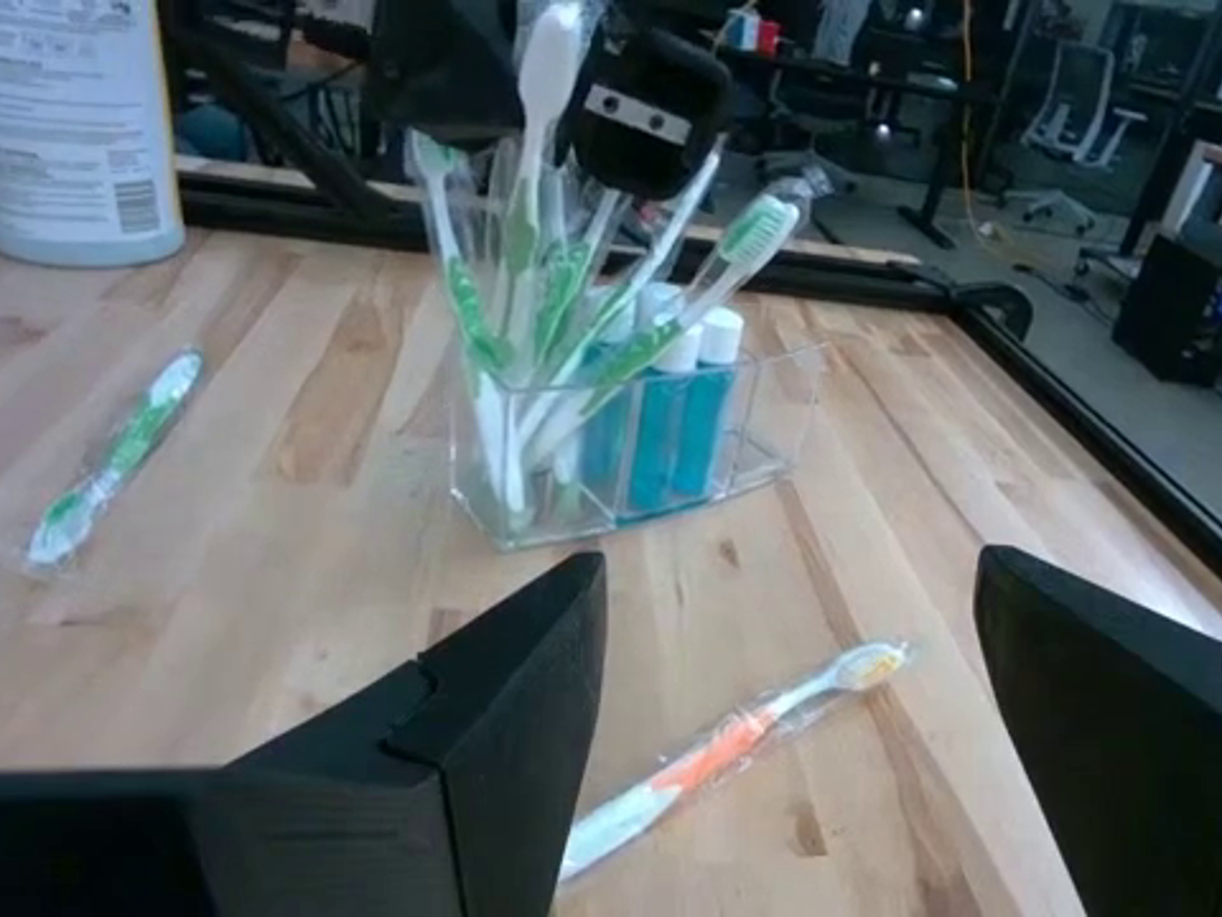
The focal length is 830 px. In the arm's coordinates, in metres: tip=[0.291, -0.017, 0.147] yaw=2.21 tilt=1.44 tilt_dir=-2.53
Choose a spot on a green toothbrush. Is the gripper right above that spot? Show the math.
Green toothbrush: pixel (75, 510)
Where the gripper would land: below the picture
Offset right in the picture ~ -0.247 m
Offset up in the picture ~ 0.186 m
Picture right, in the arm's axes = (cos(yaw), sin(yaw)) = (cos(2.21), sin(2.21)) = (-0.597, 0.803)
Picture up, in the arm's axes = (-sin(yaw), cos(yaw)) = (-0.803, -0.597)
Move = offset right * picture right + offset up * picture up = -0.247 * (-0.597, 0.803) + 0.186 * (-0.803, -0.597) = (-0.002, -0.309) m
Target = tip + move = (0.291, -0.017) + (-0.002, -0.309) = (0.289, -0.326) m
Length of the move = sqrt((-0.002)**2 + (-0.309)**2) = 0.309 m
Lined up (within 0.02 m)? 0.309 >= 0.02, so no
